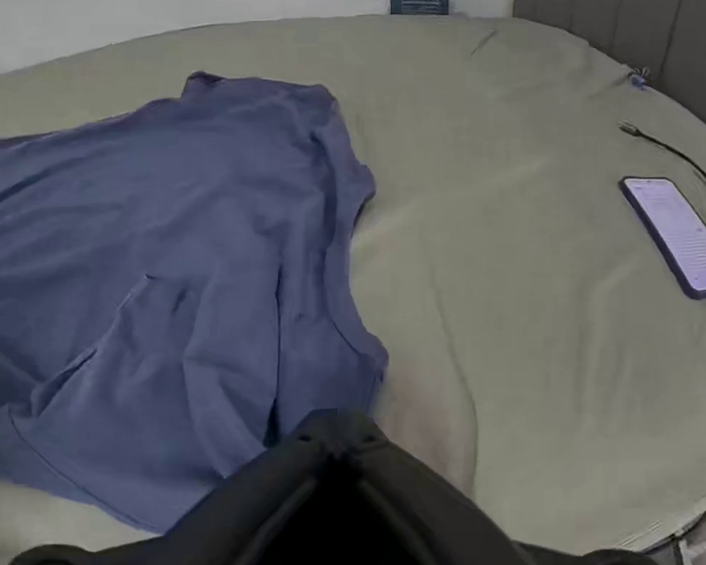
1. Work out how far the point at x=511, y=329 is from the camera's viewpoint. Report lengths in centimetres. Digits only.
26.7
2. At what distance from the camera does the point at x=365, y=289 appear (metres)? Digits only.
0.290
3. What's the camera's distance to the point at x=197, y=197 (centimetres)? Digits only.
34.6
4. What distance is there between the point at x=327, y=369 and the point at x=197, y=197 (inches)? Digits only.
8.3
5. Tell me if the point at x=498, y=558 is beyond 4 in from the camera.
Nope.
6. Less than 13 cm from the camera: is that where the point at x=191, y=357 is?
Nope.
